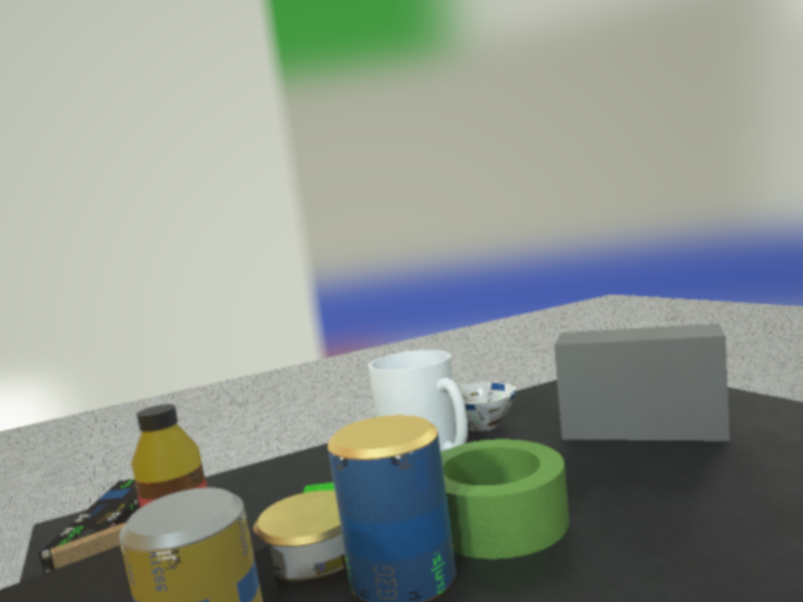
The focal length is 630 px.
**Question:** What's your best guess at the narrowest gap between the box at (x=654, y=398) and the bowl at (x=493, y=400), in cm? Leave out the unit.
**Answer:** 5

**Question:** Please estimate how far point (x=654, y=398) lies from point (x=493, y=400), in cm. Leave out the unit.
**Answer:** 16

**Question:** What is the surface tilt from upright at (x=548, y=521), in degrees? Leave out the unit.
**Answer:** 0

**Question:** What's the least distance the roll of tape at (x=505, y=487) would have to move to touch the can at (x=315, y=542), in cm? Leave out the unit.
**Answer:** 5

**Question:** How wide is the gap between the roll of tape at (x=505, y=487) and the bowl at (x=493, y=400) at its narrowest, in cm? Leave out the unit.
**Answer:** 14

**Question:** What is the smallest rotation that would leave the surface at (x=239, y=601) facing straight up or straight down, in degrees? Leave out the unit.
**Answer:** 90

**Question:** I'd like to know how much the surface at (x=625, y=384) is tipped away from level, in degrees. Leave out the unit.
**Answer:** 90

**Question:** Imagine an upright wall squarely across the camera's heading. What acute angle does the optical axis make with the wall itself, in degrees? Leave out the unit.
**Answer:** 83

